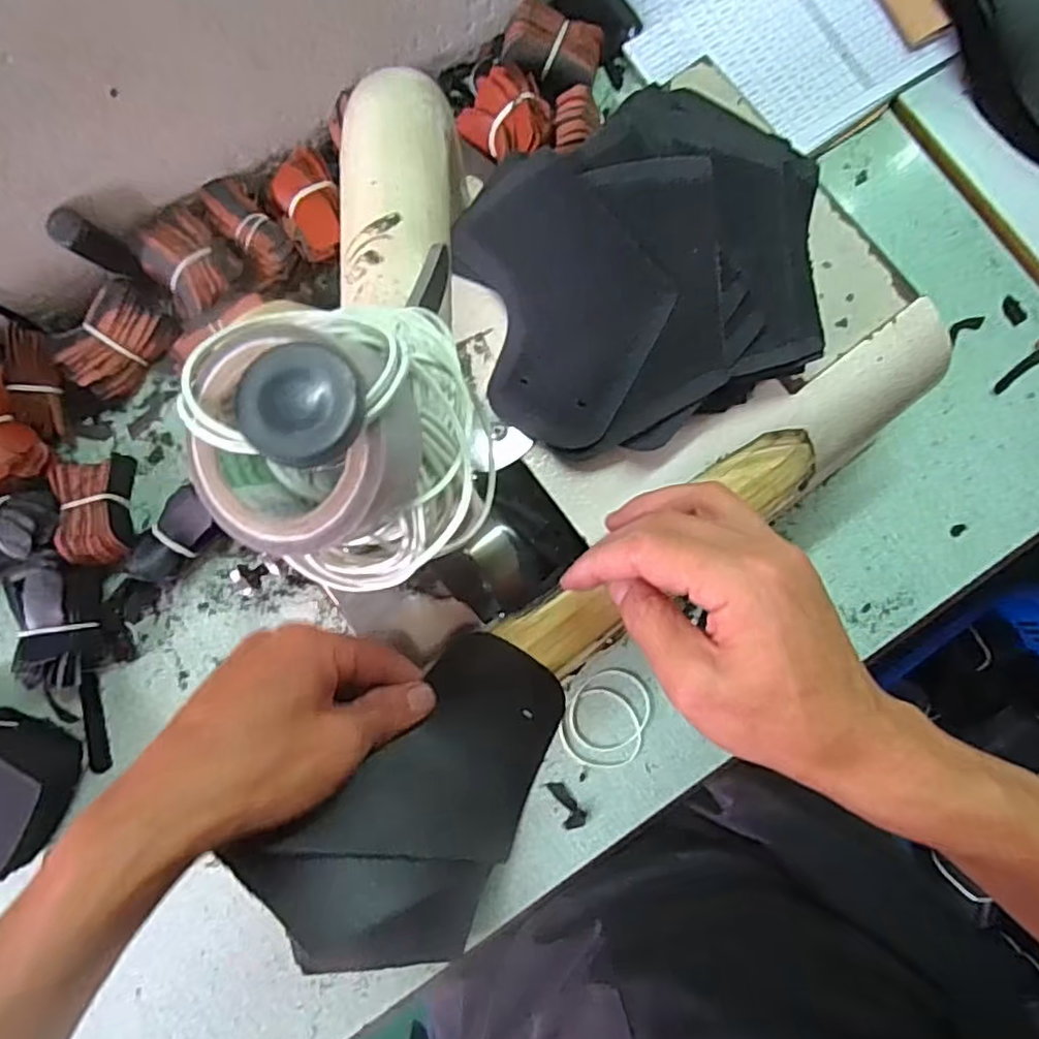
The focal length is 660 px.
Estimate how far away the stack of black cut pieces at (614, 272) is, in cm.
32.5
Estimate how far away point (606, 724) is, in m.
0.46
